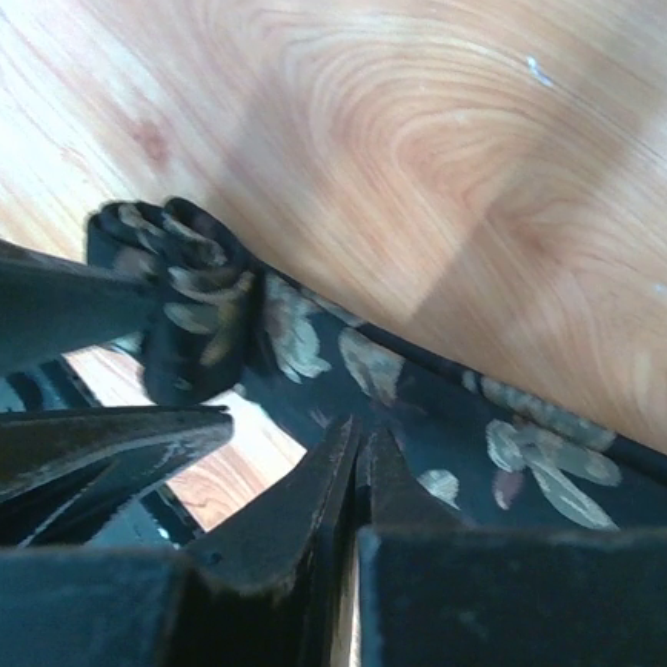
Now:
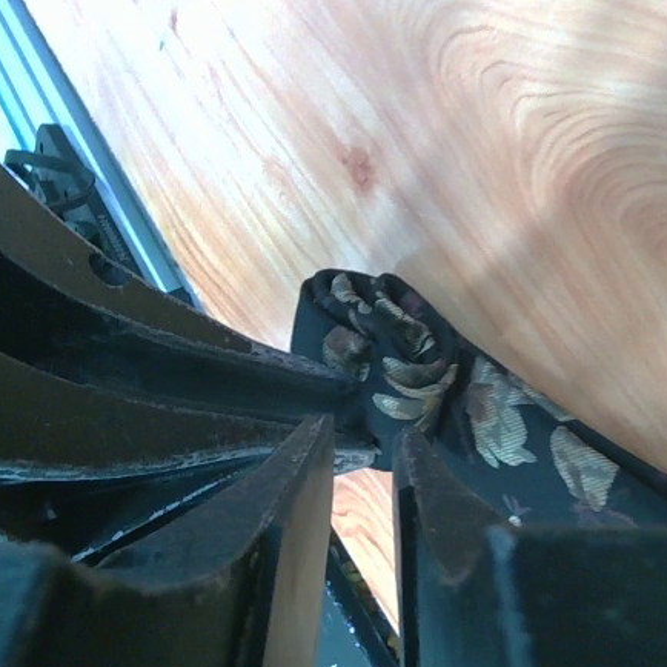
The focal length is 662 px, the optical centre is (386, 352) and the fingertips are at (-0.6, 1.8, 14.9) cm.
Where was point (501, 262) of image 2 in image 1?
[296, 215]
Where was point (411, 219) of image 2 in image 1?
[208, 188]
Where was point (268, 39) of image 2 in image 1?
[39, 15]
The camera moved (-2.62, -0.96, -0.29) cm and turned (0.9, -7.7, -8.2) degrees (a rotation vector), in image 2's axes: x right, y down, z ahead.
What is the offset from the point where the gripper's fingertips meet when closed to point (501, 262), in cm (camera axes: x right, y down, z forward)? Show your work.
Same point in image 1: (296, 215)
Lens distortion: small
Corrected for the turn = (296, 215) rotated by (-0.9, 7.7, 8.2) degrees = (405, 222)
Shift in x = 405 − 501 = -96 px
Pixels from centre = 405 − 386 = 19 px
Depth = (focal length × move right − pixels from centre × move ahead) ÷ shift = (662 × (-2.62) − 19 × (-0.29)) ÷ (-96) = (-1734.44 − (-5.51)) ÷ (-96) = -1728.93 ÷ (-96) = 18.0 cm
Right of the camera = (x − centre x) × depth ÷ focal length = (501 − 386) × 18.0 ÷ 662 = 3.1 cm
Down from the camera = (y − centre y) × depth ÷ focal length = (262 − 352) × 18.0 ÷ 662 = -2.4 cm
From the fingertips = (right, down, depth) − fingertips = (3.1, -2.4, 18.0) − (-0.6, 1.8, 14.9) = (3.7, -4.2, 3.1) cm
Is that point where the fingertips would close? no
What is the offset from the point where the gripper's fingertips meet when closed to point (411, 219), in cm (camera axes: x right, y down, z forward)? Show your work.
Same point in image 1: (208, 188)
Lens distortion: small
Corrected for the turn = (208, 188) rotated by (-0.9, 7.7, 8.2) degrees = (324, 186)
Shift in x = 324 − 411 = -87 px
Pixels from centre = 324 − 386 = -62 px
Depth = (focal length × move right − pixels from centre × move ahead) ÷ shift = (662 × (-2.62) − (-62) × (-0.29)) ÷ (-87) = (-1734.44 − 17.98) ÷ (-87) = -1752.42 ÷ (-87) = 20.1 cm
Right of the camera = (x − centre x) × depth ÷ focal length = (411 − 386) × 20.1 ÷ 662 = 0.8 cm
Down from the camera = (y − centre y) × depth ÷ focal length = (219 − 352) × 20.1 ÷ 662 = -4.0 cm
From the fingertips = (right, down, depth) − fingertips = (0.8, -4.0, 20.1) − (-0.6, 1.8, 14.9) = (1.4, -5.8, 5.2) cm
Is that point where the fingertips would close? no
